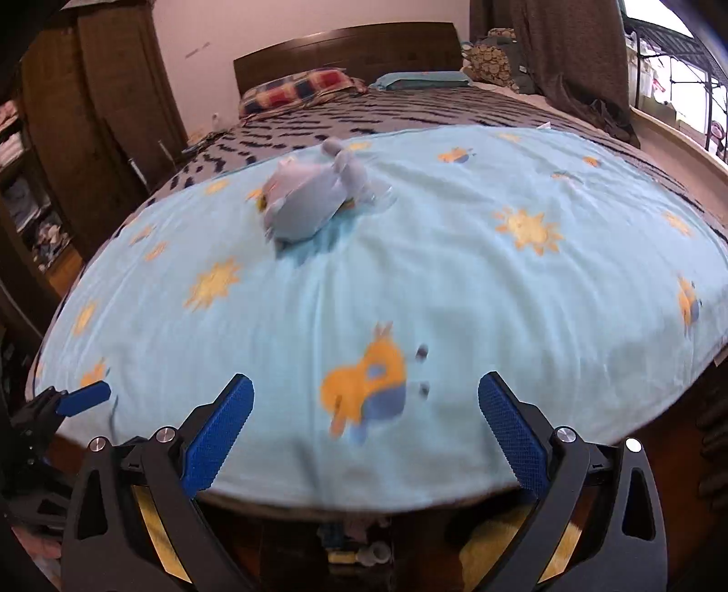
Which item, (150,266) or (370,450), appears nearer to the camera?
(370,450)

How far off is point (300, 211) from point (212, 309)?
0.363ft

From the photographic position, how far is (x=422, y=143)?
0.407 metres

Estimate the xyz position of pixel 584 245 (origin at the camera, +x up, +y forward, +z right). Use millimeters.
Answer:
(45, 175, 183)

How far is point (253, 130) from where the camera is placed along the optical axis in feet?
3.403

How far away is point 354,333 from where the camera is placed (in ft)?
0.534

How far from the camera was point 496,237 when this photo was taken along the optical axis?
19.3 centimetres

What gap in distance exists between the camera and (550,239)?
0.185 meters

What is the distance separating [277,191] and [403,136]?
0.345 metres

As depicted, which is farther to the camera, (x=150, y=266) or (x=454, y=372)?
(x=150, y=266)

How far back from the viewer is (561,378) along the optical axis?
12.4 centimetres

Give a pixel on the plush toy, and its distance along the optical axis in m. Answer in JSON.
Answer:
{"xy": [309, 200], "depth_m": 0.222}

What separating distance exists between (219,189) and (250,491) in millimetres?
501

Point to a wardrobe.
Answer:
(91, 114)

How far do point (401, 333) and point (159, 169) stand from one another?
1812mm

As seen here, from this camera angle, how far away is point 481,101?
2.615 ft

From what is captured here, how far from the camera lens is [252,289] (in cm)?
21.5

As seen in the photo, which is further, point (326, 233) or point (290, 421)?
point (326, 233)

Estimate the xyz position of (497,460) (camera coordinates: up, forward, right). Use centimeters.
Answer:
(-9.0, 12.6, 7.5)
